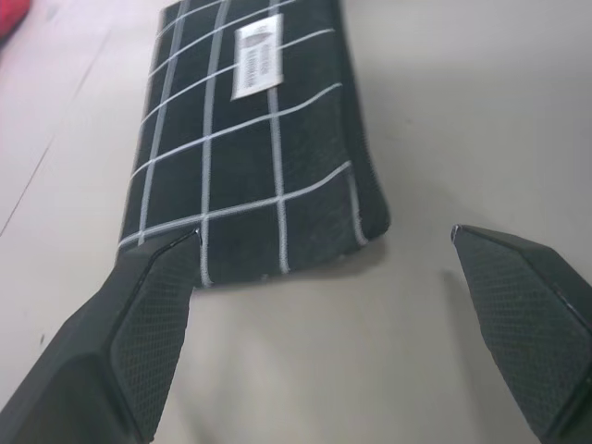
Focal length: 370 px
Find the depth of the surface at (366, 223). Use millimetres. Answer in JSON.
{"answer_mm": 115}

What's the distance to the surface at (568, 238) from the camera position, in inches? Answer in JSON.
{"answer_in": 4.2}

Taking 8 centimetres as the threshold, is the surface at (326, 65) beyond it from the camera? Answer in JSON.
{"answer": true}

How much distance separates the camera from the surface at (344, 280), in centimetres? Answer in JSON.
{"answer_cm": 12.8}

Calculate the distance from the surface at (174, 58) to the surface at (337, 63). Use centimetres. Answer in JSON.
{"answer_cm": 10.3}

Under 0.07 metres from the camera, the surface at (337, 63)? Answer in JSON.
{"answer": false}

